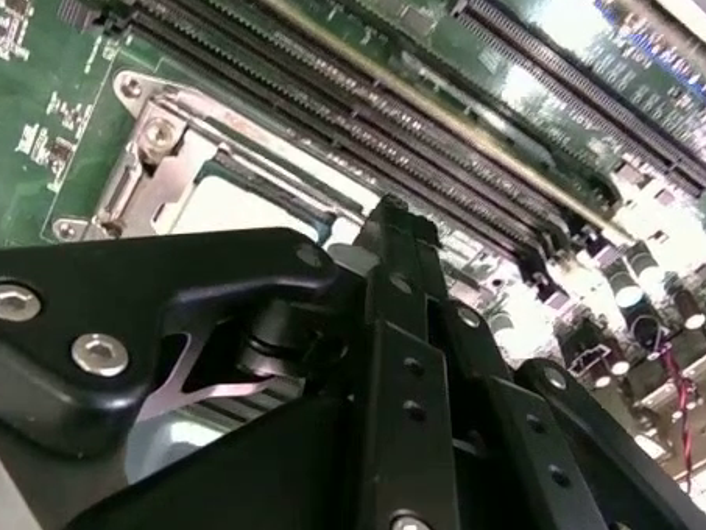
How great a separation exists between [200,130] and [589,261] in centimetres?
11.6

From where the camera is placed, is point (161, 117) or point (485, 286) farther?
point (485, 286)

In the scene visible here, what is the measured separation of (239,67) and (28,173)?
75mm

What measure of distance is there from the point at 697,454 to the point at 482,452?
0.154 metres

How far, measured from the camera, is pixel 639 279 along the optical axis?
0.632 ft

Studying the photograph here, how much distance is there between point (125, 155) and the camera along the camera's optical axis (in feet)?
0.571

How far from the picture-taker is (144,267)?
89 millimetres

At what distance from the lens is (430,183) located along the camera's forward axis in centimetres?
18.3

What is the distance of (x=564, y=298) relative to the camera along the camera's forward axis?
184mm

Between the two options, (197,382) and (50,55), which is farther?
(50,55)

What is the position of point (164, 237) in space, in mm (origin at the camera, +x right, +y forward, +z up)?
(-30, 98, 4)

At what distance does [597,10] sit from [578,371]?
11.8cm

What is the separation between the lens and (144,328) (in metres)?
0.079

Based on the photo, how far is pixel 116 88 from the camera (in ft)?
0.544

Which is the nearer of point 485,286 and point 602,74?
point 602,74

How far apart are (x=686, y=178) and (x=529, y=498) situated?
12.8 cm

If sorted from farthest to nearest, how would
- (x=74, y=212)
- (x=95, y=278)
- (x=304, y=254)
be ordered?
(x=74, y=212) > (x=304, y=254) > (x=95, y=278)

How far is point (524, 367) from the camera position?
0.119 meters

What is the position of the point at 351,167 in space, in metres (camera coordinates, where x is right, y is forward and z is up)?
(0.000, 0.180, 0.028)

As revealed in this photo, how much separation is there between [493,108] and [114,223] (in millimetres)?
115

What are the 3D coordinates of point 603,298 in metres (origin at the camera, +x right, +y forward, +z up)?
(0.084, 0.207, -0.011)

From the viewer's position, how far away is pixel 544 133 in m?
0.171

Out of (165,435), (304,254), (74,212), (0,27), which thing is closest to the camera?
(304,254)
